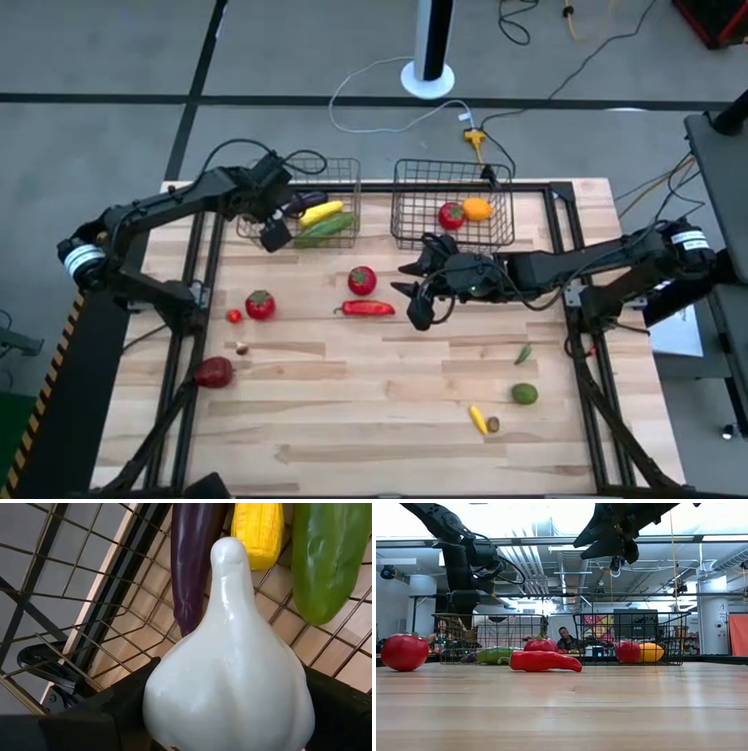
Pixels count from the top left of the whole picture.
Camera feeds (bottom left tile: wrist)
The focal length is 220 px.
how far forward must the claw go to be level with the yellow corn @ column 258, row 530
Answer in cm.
~6.8cm.
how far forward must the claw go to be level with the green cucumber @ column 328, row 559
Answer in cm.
~5.3cm.
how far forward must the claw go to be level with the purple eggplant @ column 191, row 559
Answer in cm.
~8.5cm.
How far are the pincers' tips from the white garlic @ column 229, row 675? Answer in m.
~0.044m.
